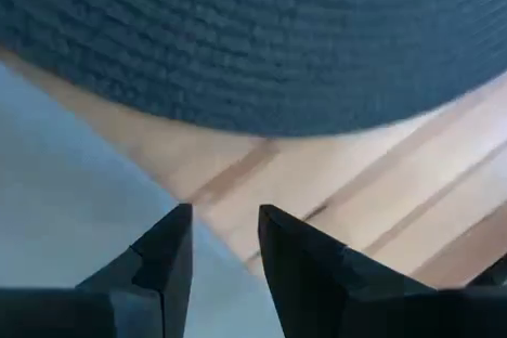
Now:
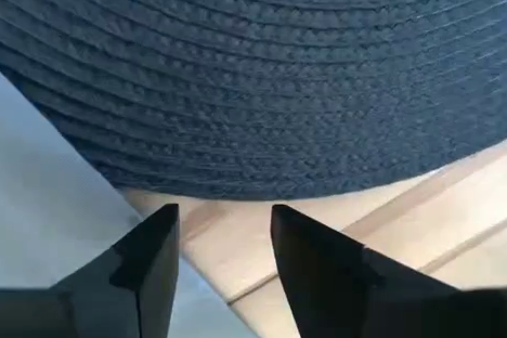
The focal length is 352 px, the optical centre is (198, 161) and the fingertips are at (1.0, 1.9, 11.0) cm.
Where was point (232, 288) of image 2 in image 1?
[247, 250]
